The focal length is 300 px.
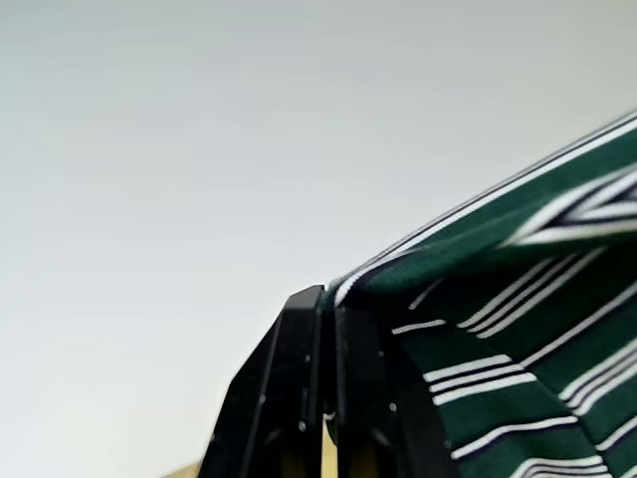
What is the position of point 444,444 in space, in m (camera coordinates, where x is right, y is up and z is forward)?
(0.021, -0.033, 0.053)

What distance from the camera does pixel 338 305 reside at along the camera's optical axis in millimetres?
76

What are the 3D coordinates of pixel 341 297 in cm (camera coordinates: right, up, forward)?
(0.5, -1.1, 7.7)

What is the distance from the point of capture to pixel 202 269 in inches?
15.71

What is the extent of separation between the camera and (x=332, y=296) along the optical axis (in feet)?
0.257

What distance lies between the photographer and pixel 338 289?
0.256 ft

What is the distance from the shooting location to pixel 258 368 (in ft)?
0.206

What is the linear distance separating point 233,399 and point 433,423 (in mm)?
38

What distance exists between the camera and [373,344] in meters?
0.065

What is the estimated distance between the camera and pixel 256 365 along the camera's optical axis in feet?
0.208

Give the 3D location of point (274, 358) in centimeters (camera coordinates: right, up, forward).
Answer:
(-1.0, -2.1, 6.3)

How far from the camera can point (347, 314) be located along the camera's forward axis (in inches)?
2.81

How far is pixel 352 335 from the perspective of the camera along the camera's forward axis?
6.6cm
